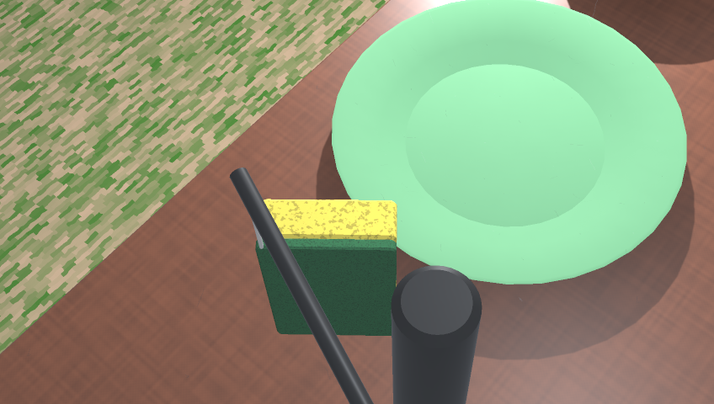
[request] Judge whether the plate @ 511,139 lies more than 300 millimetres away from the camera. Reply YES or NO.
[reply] YES.
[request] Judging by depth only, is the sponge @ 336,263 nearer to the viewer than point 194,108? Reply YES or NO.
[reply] YES.
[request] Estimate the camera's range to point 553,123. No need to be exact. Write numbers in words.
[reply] Seven hundred three millimetres.
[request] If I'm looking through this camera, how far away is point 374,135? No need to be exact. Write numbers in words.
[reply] Six hundred ninety-five millimetres.
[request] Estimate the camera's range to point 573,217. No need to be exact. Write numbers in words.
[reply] Six hundred fifty-seven millimetres.
